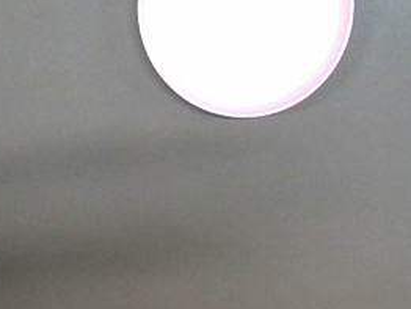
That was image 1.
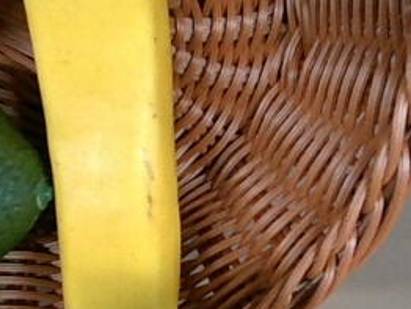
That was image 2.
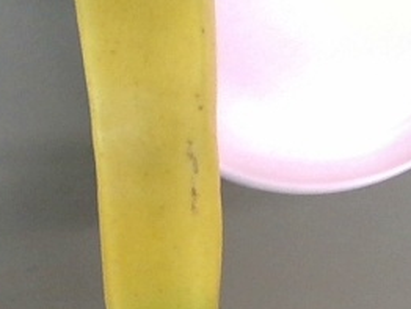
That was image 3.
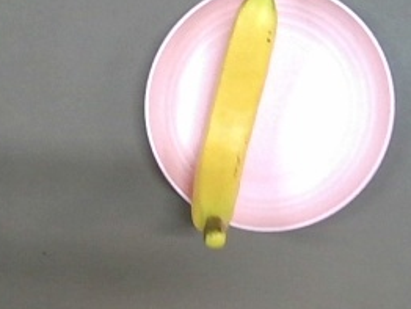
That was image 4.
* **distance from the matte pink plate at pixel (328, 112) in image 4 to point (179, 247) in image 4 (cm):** 16.9
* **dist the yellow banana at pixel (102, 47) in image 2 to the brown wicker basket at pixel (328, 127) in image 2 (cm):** 6.7
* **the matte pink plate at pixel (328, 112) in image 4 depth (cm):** 49.8
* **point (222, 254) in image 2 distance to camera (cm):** 19.1
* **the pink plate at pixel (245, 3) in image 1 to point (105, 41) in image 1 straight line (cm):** 13.9
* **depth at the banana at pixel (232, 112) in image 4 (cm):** 46.8
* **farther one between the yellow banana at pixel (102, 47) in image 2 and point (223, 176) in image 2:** point (223, 176) in image 2
